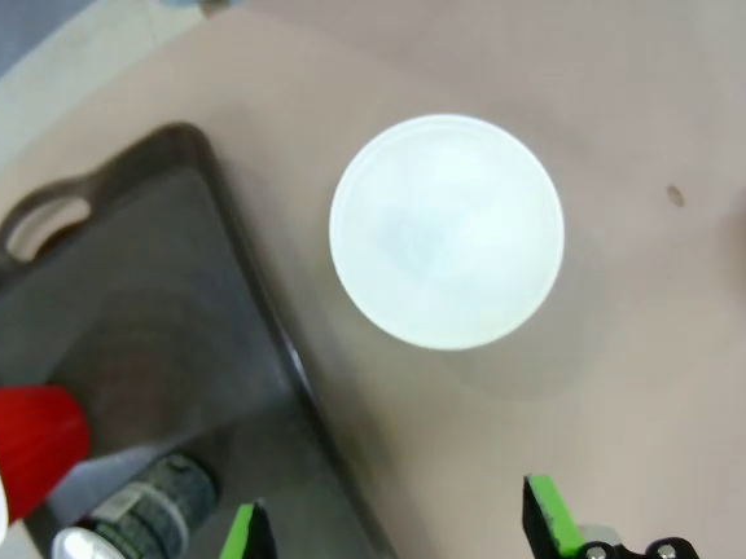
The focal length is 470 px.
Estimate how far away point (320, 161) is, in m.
0.26
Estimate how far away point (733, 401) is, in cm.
29.1
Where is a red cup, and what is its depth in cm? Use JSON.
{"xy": [23, 434], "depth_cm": 22.1}
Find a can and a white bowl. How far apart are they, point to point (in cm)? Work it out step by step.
Can: at (119, 549), depth ≈ 18.3 cm
White bowl: at (447, 220), depth ≈ 25.2 cm
Gap in the image plane ≈ 22.9 cm
Depth gap = 25.2 - 18.3 = 6.9 cm
Distance = √(gap in the image plane² + depth gap²) = √(22.9² + 6.9²) = 23.9 cm
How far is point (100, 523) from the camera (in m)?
0.19
